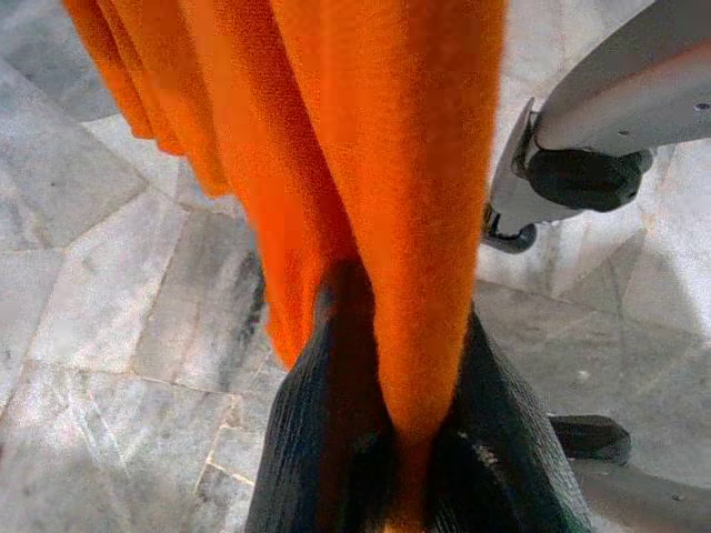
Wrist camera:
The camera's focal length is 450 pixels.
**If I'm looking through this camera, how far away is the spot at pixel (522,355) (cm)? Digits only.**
68.2

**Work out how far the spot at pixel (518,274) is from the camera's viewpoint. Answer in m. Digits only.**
0.696

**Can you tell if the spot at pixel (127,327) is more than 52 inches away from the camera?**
no

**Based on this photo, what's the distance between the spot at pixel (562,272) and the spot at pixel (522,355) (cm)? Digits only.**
14.7

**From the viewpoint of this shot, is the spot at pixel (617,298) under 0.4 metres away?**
no

